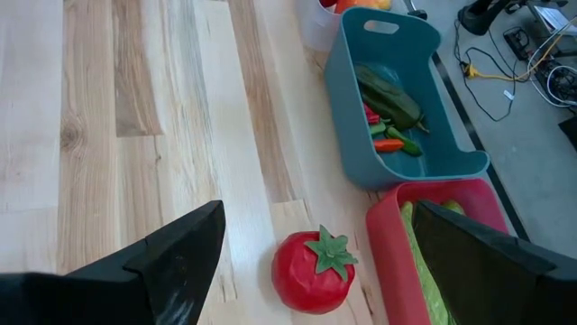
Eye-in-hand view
remaining fingertip advance to the red tomato at <311, 271> (centimeters)? No need to be exact.
Approx. 8 cm.
